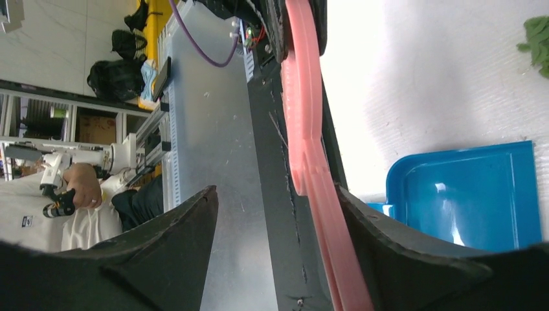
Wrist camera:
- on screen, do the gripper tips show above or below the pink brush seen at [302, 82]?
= Below.
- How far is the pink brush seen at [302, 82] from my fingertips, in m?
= 0.064
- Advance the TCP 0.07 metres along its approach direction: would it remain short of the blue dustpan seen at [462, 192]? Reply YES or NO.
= NO.
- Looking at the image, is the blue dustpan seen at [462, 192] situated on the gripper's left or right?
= right
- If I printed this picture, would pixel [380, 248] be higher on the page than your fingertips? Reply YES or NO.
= NO.
